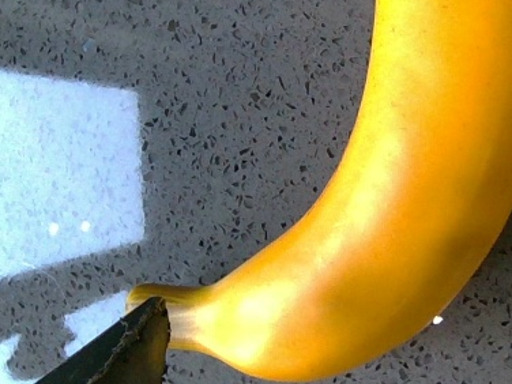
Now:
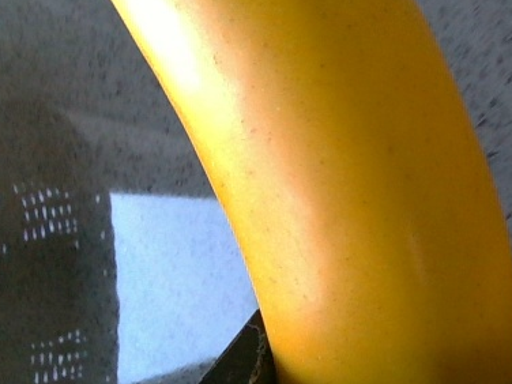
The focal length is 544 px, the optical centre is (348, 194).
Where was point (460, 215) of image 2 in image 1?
moved
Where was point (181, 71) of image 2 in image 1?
moved
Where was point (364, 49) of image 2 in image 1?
moved
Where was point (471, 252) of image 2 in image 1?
moved
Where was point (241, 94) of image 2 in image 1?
moved
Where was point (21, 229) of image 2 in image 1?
out of view
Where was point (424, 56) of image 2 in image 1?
moved
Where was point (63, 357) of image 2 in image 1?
out of view
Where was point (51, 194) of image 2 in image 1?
out of view
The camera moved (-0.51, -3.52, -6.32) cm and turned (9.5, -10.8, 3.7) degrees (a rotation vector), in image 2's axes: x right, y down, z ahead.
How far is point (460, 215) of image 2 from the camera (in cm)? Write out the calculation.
Same point in image 1: it moved, so can't triangulate
Estimated depth ≈ 7.3 cm
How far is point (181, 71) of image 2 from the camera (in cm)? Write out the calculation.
Same point in image 1: it moved, so can't triangulate
Estimated depth ≈ 7.5 cm
